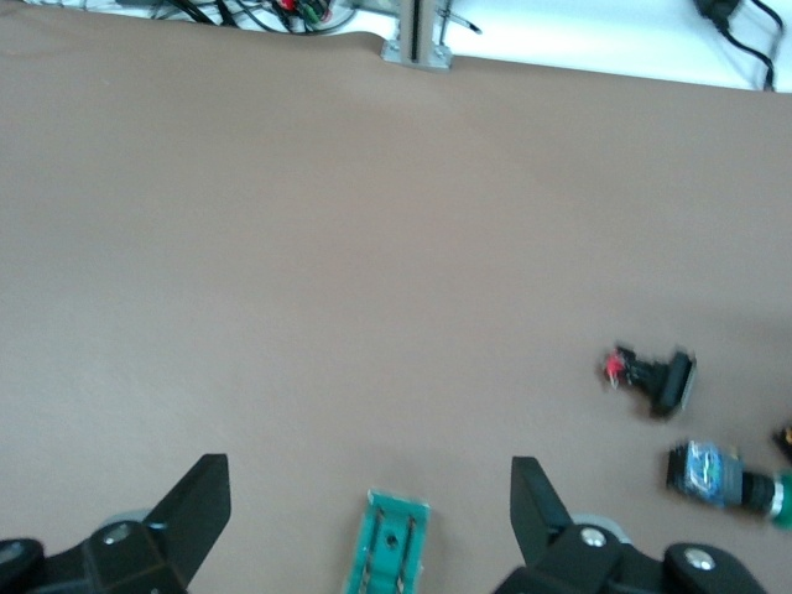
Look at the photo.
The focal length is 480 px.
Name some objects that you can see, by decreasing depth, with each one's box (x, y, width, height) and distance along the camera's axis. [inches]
1. metal bracket: [381, 0, 72, 72], 22.4 in
2. black plastic connector: [605, 346, 92, 71], 14.6 in
3. black plastic connector: [740, 471, 36, 43], 13.5 in
4. teal plastic part: [343, 490, 88, 104], 12.2 in

